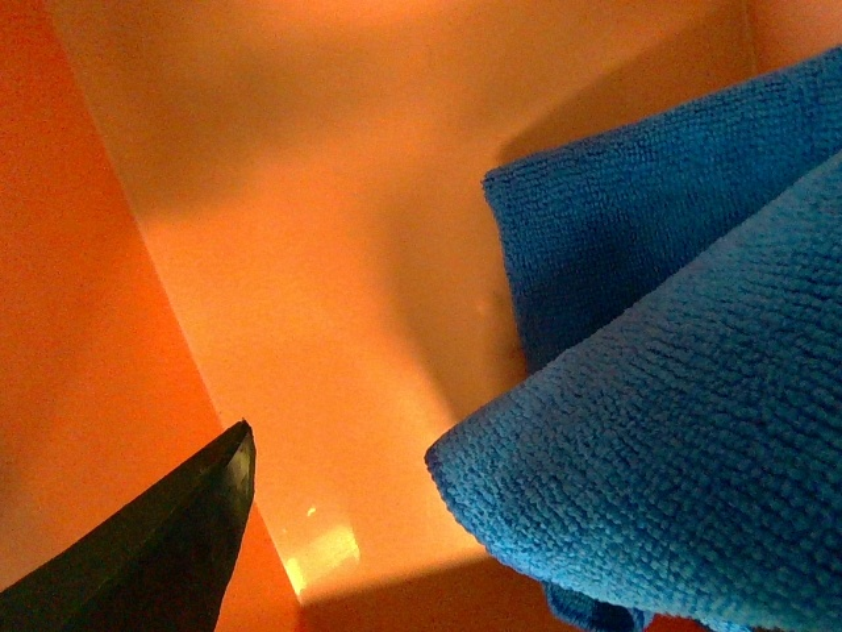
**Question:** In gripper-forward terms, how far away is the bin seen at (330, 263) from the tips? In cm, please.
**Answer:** 9.7 centimetres

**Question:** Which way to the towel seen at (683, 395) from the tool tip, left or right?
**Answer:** Right

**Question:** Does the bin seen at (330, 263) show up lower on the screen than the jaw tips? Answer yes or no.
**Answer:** No

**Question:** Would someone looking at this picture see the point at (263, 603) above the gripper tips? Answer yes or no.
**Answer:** No

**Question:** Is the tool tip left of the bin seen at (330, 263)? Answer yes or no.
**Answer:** No

